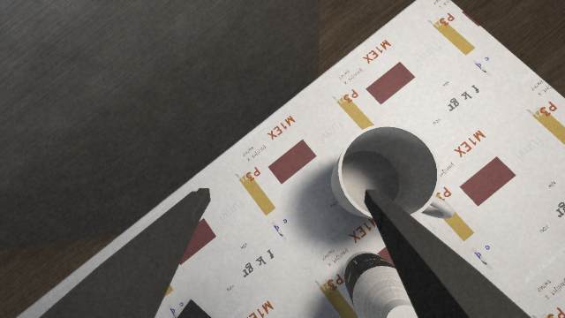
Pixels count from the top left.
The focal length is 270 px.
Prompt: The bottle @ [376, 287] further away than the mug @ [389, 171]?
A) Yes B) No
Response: B) No

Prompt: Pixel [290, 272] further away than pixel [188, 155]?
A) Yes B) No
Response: B) No

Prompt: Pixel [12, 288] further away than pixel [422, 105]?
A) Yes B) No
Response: A) Yes

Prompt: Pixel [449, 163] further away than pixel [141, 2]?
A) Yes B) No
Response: B) No

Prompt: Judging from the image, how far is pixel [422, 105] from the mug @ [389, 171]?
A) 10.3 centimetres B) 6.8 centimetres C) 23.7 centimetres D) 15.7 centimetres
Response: A) 10.3 centimetres

